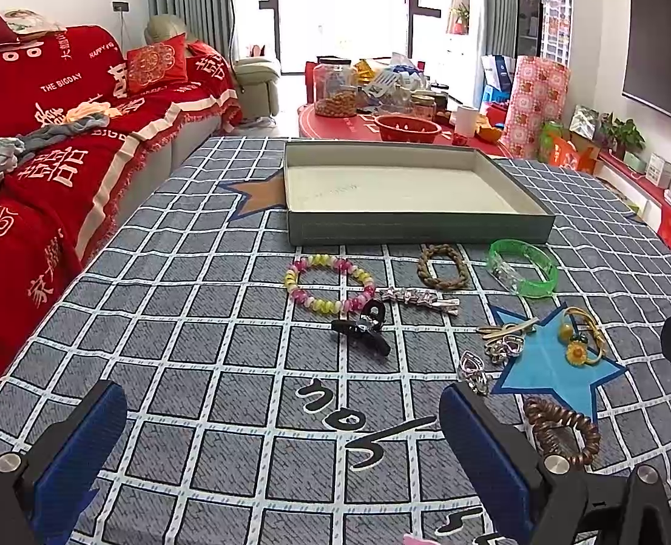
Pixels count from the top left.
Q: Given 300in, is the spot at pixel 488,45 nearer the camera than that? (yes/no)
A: Yes
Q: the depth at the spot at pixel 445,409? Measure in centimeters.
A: 10.4cm
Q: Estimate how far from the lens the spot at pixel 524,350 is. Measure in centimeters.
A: 25.1cm
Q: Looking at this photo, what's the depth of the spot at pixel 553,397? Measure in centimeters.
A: 21.5cm
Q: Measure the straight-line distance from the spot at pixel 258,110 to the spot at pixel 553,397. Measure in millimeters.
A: 2655mm
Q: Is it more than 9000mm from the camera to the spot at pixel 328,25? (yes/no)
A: No
